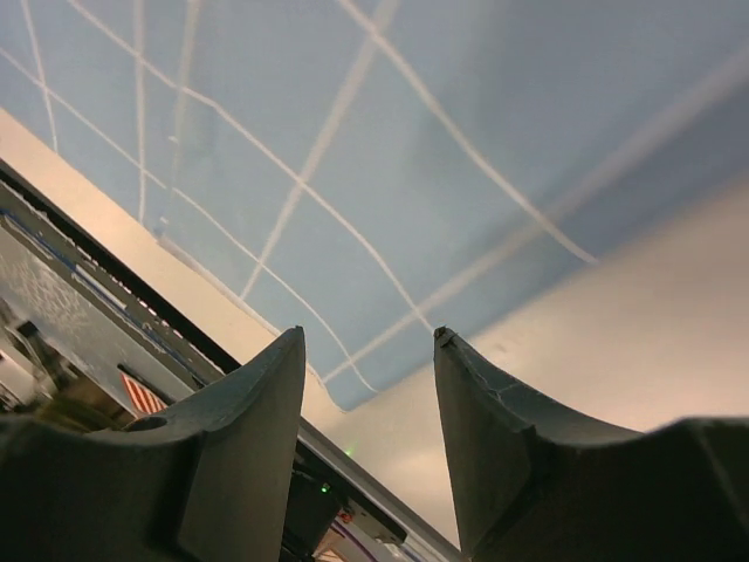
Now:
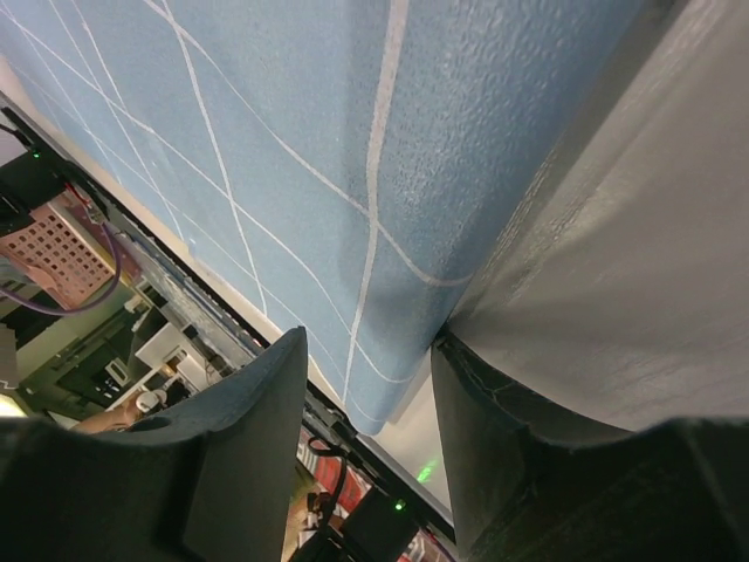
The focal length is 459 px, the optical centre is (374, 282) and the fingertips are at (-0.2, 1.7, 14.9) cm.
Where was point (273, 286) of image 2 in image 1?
[283, 265]
